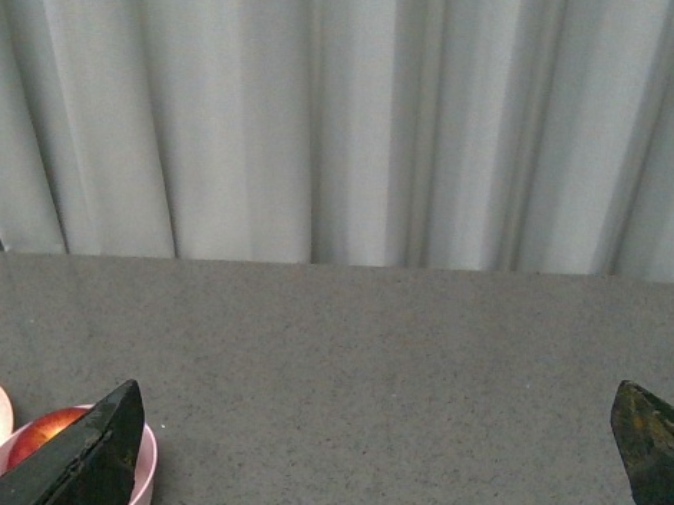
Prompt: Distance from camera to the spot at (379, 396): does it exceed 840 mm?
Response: no

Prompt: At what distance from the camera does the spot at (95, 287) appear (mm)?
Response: That's 662 mm.

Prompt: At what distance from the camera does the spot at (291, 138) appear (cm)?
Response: I'd estimate 64.7 cm.

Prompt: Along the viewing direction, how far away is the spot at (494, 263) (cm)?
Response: Approximately 73.6 cm.

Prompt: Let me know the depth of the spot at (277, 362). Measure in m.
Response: Looks like 0.550 m.

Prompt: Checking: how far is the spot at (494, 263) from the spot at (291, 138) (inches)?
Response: About 11.9 in.

